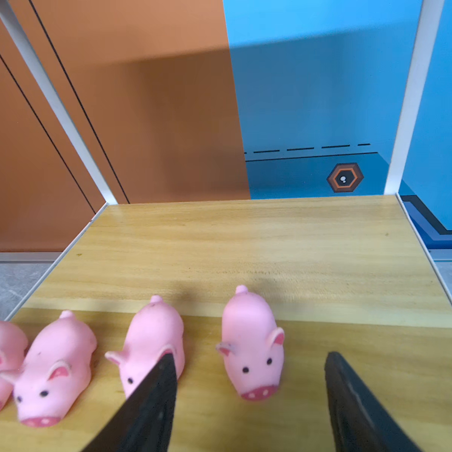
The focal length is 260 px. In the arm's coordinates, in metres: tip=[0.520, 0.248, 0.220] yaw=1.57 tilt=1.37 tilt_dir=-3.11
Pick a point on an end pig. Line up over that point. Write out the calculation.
End pig: pixel (252, 350)
Spot straight below the gripper: (258, 398)
Gap right in the image ~ -0.001 m
Gap up in the image ~ 0.014 m
Image right, in the arm's axes = (cos(yaw), sin(yaw)) = (cos(1.57), sin(1.57)) = (0.001, 1.000)
Image up, in the arm's axes = (-sin(yaw), cos(yaw)) = (-1.000, 0.001)
Move = gap right * image right + gap up * image up = -0.001 * (0.001, 1.000) + 0.014 * (-1.000, 0.001) = (-0.014, -0.001) m
Goal = tip + move = (0.520, 0.248) + (-0.014, -0.001) = (0.506, 0.247) m
Length of the move = sqrt((-0.014)**2 + (-0.001)**2) = 0.014 m
Lined up already (within 0.02 m)? 0.014 < 0.02, so yes
